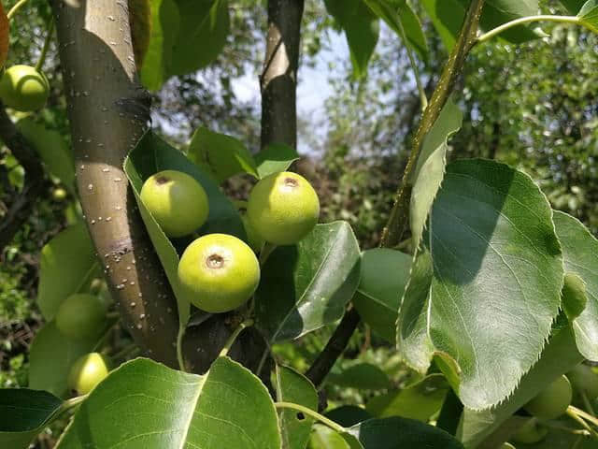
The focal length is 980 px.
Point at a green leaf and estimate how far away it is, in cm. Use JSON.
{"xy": [483, 282], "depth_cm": 33.7}
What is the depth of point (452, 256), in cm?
34.4
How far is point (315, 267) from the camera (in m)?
0.378
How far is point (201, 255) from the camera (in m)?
0.324
